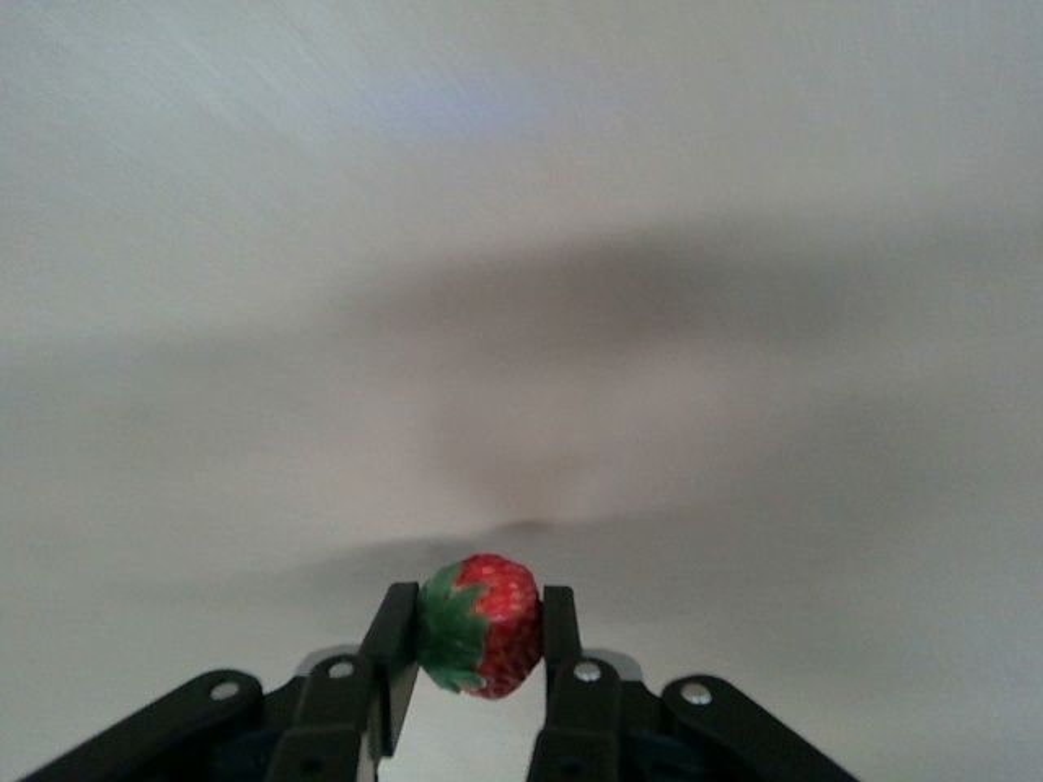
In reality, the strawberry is 3 centimeters wide.
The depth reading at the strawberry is 14 centimeters.
